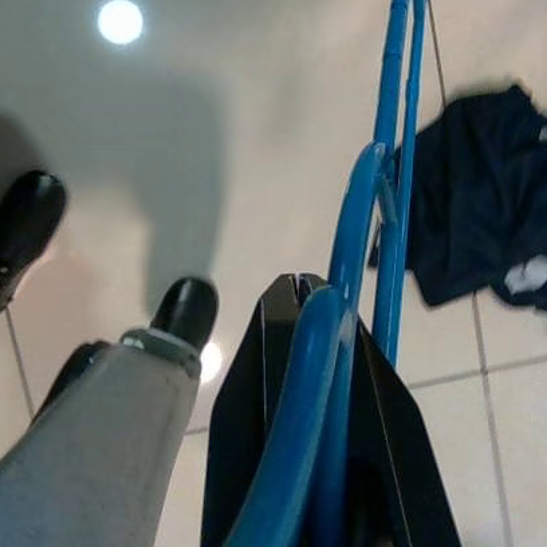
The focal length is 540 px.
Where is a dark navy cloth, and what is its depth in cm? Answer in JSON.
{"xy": [515, 184], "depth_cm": 60.9}
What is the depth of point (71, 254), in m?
0.676
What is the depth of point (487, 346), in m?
0.683
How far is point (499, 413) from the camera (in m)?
0.699
